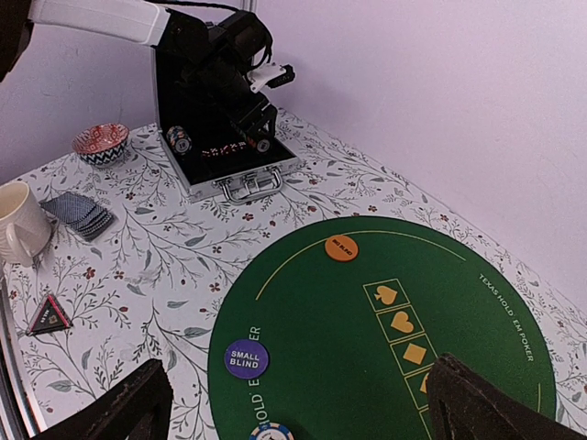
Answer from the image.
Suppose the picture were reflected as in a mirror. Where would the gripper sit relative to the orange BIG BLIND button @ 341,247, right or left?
right

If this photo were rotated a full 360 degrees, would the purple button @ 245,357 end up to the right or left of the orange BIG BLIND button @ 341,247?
left

